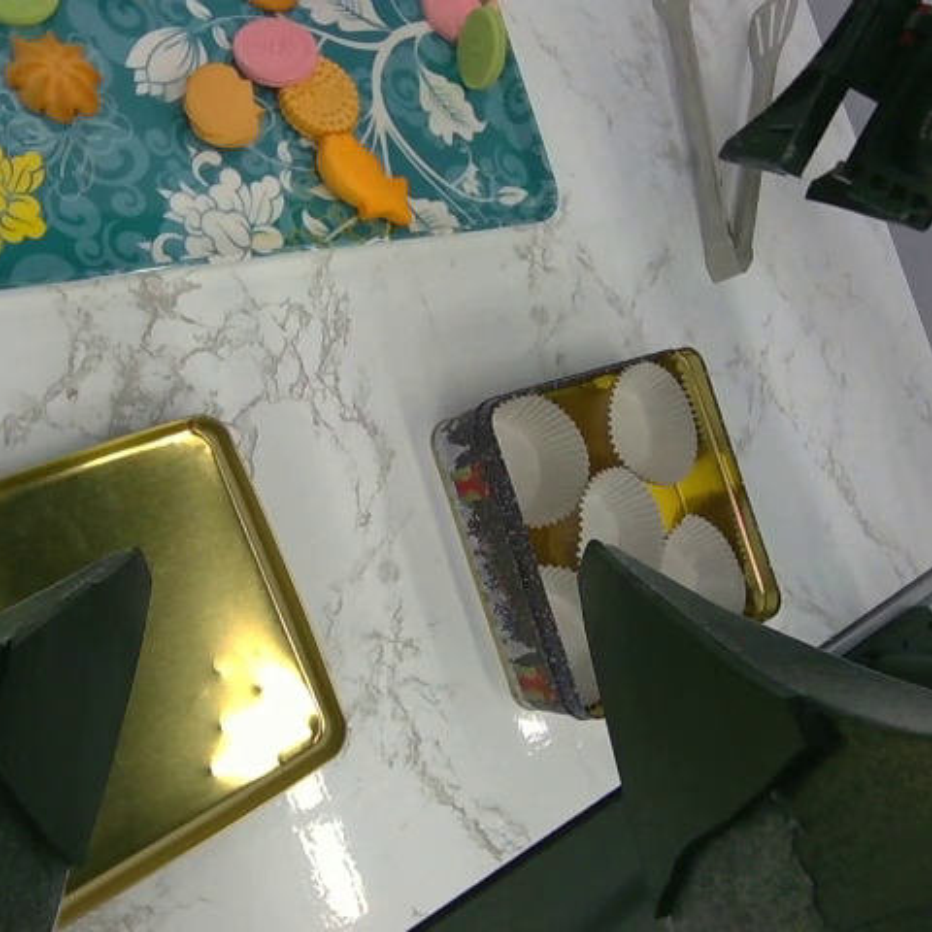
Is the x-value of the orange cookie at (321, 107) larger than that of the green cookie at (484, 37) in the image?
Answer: No
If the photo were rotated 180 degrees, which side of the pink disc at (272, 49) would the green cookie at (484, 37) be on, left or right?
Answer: Left
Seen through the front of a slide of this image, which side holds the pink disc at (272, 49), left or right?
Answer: Left
